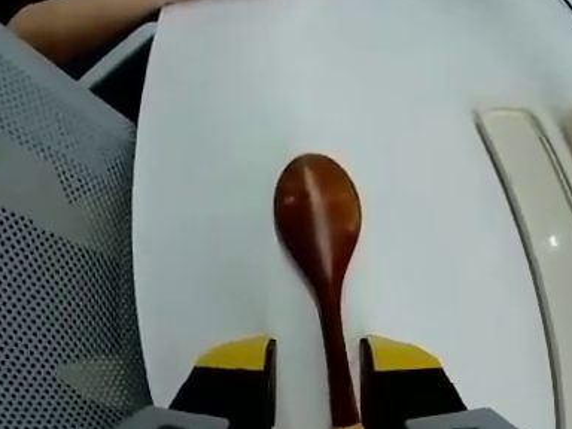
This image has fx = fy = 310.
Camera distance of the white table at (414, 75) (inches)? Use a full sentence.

In this image, the depth of the white table at (414, 75) is roughly 7.4 inches.

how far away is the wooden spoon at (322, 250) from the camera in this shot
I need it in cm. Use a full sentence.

The depth of the wooden spoon at (322, 250) is 13.6 centimeters.

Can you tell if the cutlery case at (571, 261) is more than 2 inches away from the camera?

yep

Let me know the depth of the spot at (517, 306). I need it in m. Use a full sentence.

The camera sees the spot at (517, 306) at a depth of 0.122 meters.

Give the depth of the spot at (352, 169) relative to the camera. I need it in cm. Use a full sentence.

The spot at (352, 169) sits 16.1 centimeters from the camera.

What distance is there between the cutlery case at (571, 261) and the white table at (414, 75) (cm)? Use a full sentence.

The distance separating the cutlery case at (571, 261) and the white table at (414, 75) is roughly 15.9 centimeters.

